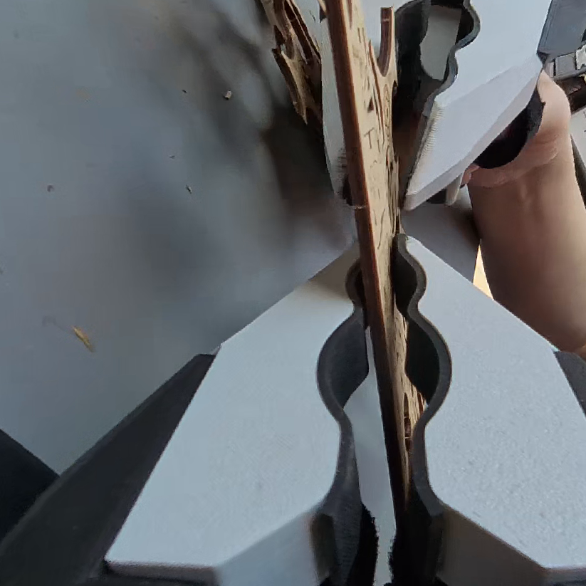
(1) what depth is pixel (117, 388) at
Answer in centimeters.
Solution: 13.4
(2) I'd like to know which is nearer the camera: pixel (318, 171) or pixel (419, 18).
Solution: pixel (419, 18)
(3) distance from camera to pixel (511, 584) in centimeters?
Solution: 6.2
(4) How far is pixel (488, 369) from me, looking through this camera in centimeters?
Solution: 8.8
